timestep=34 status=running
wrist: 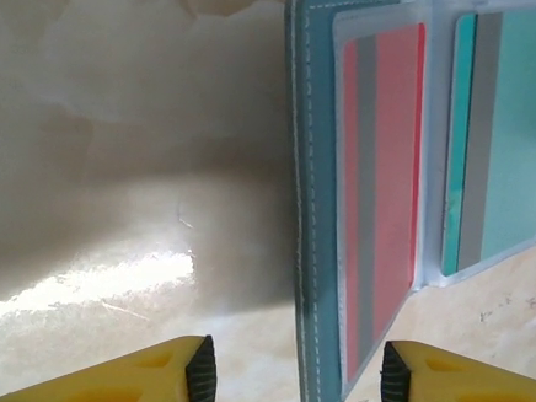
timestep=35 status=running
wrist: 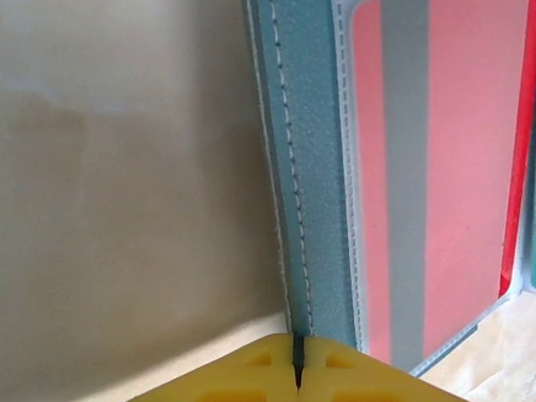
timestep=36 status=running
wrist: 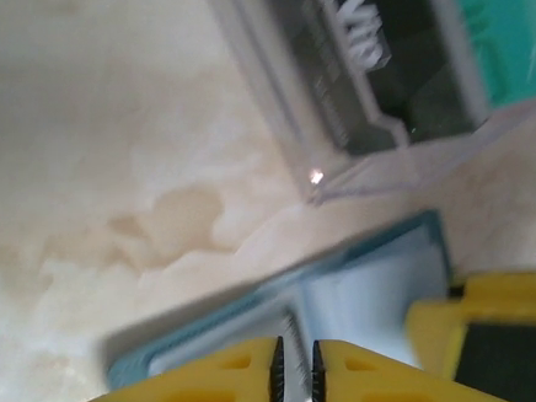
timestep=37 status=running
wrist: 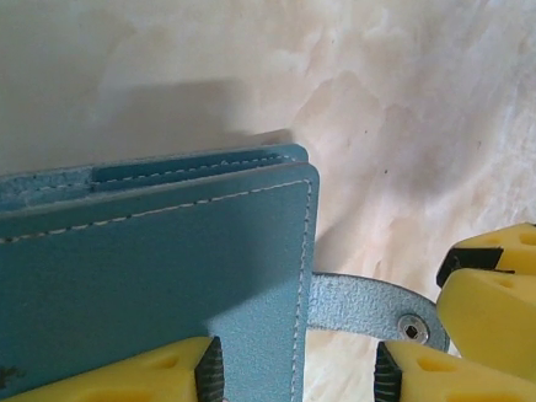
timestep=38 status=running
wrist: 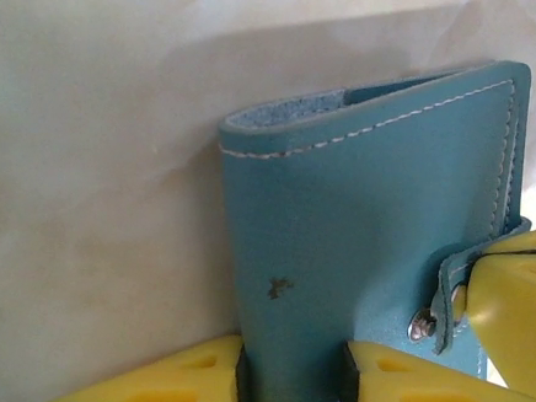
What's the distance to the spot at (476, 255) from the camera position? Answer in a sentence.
It's about 0.101m away.
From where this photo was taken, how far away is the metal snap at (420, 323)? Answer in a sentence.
I'd estimate 0.103m.
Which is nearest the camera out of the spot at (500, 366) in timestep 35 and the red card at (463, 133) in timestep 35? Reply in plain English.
The red card at (463, 133) in timestep 35, by the look of it.
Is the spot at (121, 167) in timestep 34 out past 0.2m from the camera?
no
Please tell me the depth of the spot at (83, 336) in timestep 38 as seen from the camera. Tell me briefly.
Roughly 0.075m from the viewpoint.
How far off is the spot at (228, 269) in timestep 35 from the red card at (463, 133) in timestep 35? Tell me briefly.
Around 0.053m.
